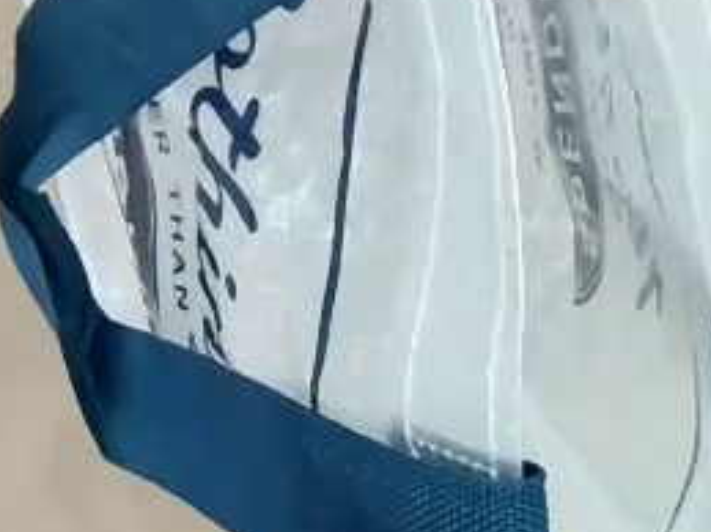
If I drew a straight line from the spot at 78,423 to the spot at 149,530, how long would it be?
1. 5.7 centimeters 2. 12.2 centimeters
1

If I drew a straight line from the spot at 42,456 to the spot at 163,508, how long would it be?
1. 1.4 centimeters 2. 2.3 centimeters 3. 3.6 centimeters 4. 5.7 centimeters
4

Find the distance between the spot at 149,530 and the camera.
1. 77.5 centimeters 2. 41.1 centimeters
2

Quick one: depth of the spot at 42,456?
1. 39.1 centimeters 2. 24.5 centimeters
1

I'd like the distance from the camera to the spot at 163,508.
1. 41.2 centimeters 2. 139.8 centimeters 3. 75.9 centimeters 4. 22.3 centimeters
1

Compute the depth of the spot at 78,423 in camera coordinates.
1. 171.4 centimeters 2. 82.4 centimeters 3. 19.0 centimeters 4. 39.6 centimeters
4

